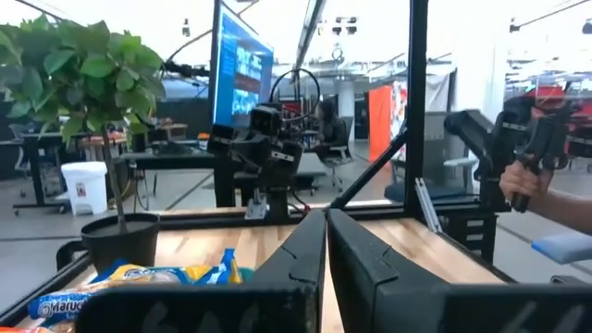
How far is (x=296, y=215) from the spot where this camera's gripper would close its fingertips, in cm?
70.0

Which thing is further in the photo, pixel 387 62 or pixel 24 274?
pixel 387 62

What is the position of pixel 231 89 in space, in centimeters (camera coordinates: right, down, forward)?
(-24.8, -29.6, 111.1)

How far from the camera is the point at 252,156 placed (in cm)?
53.6

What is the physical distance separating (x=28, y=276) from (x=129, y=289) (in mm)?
2992

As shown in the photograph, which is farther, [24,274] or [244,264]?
[24,274]

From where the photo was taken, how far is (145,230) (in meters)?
0.502

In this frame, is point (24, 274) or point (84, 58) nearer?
point (84, 58)

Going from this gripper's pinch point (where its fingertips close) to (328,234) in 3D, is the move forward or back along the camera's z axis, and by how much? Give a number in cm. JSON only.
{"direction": "back", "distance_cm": 2.0}

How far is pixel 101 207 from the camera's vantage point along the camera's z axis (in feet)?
11.673

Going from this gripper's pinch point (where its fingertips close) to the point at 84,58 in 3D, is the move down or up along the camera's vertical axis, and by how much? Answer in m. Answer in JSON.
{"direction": "up", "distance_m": 0.161}

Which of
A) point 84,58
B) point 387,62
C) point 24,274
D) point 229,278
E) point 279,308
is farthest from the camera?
point 387,62

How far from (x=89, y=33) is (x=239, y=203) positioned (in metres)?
0.909

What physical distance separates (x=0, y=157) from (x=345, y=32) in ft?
16.969

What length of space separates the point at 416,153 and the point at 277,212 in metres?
0.402

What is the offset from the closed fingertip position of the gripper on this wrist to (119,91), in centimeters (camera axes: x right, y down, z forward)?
(-25.5, -12.6, 29.8)

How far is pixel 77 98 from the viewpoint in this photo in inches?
15.58

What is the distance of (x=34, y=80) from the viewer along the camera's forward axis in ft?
1.267

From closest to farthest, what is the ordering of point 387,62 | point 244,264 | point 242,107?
point 244,264, point 242,107, point 387,62

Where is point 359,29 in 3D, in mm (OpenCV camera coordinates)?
(954, -2198, 4682)

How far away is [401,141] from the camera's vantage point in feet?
2.597

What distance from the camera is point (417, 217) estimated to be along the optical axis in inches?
32.11

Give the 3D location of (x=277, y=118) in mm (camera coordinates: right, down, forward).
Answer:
(-40, -97, 579)

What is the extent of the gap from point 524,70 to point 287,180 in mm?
4295

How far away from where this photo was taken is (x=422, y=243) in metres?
0.651

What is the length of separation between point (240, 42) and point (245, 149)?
81.3cm

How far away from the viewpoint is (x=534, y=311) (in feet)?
0.117
